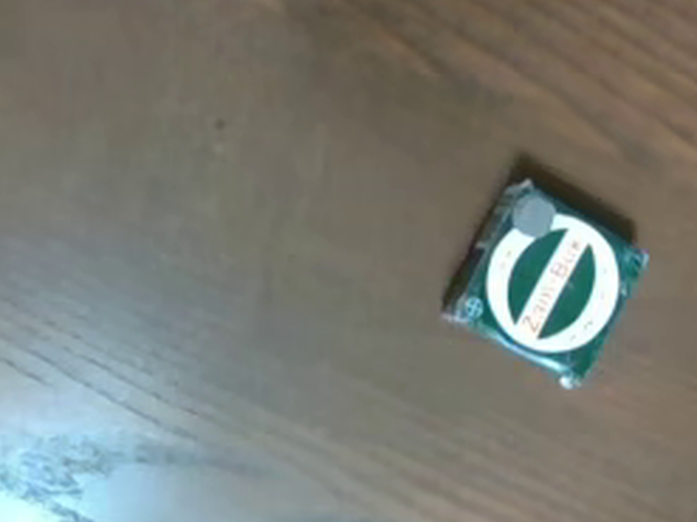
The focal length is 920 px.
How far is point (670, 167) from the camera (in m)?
0.41
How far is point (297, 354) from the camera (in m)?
0.39
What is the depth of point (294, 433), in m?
0.39
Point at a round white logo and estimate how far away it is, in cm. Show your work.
Location: (523, 328)
Edge pixels: (489, 306), (616, 266)
Size in pixels = √((616 - 489)² + (306 - 266)²) = 133 px
Real size ≈ 5.6 cm
Distance from the camera = focal length · real size / size in pixels = 920 · 5.6 / 133 = 38.7 cm
